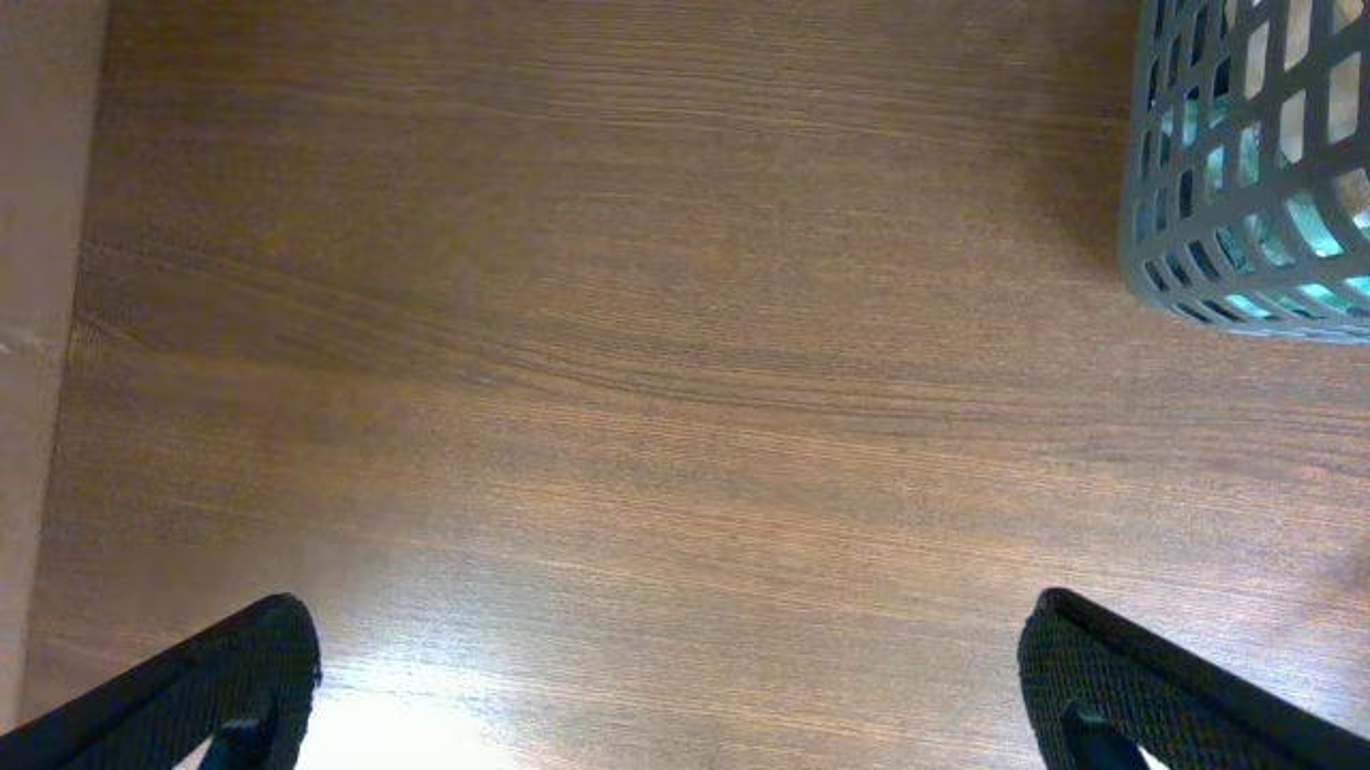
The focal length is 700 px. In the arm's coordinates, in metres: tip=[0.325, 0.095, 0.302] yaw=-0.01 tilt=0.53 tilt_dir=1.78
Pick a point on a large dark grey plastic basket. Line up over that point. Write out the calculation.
Large dark grey plastic basket: pixel (1244, 236)
Going straight down, the gripper lands at: (756, 476)
Error right in the picture ≈ 0.182 m
Error up in the picture ≈ 0.099 m
Picture right, in the arm's axes = (cos(yaw), sin(yaw)) = (cos(-0.01), sin(-0.01)) = (1.000, -0.010)
Picture up, in the arm's axes = (-sin(yaw), cos(yaw)) = (0.010, 1.000)
Move = error right × picture right + error up × picture up = 0.182 × (1.000, -0.010) + 0.099 × (0.010, 1.000) = (0.183, 0.097) m
New position = tip + move = (0.325, 0.095) + (0.183, 0.097) = (0.508, 0.192) m
Distance to move = √(0.183² + 0.097²) = 0.207 m
Lined up already (within 0.02 m)? 0.207 ≥ 0.02, so no
